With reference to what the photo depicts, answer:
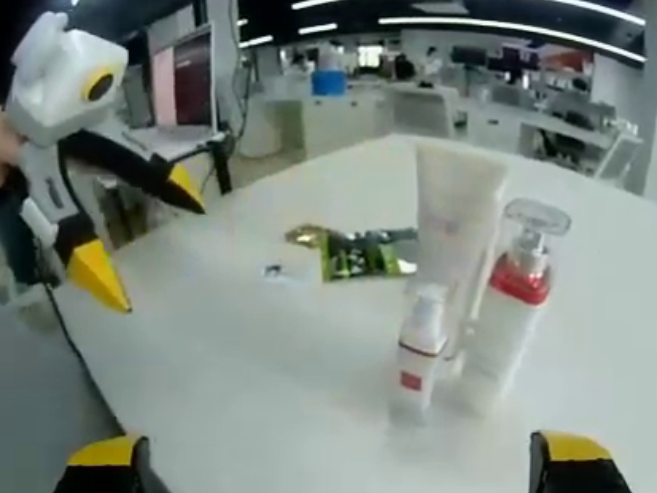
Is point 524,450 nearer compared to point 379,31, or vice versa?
point 524,450

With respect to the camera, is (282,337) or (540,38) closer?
(282,337)

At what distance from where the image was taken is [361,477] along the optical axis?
0.193 metres

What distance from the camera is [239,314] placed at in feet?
1.184

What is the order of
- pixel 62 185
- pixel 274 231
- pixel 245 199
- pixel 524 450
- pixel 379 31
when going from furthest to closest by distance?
pixel 379 31 > pixel 245 199 > pixel 274 231 > pixel 524 450 > pixel 62 185

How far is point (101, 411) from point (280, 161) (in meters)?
3.444

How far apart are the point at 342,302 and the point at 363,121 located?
2481 mm

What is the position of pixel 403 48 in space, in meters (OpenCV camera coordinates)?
(1.089, -3.066, 4.433)

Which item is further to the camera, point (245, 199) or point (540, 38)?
point (540, 38)

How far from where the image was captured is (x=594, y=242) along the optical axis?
0.463 metres

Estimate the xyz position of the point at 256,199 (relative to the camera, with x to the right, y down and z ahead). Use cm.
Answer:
(-14.3, -9.6, 66.6)

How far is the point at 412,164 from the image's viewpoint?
0.830 m

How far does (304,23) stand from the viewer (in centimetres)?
438.2

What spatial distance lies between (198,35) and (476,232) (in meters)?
0.675

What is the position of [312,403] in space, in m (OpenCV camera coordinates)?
(-0.014, 0.127, 0.254)

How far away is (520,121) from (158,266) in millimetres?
2367

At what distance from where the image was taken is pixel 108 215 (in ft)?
5.244

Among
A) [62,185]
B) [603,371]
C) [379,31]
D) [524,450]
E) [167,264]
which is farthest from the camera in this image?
[379,31]

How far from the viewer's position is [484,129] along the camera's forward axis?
2.129 m

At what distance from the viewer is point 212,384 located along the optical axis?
10.86 inches

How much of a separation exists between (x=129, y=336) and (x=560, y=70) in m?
5.215

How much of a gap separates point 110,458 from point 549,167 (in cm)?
114.0

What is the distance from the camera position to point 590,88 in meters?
3.208
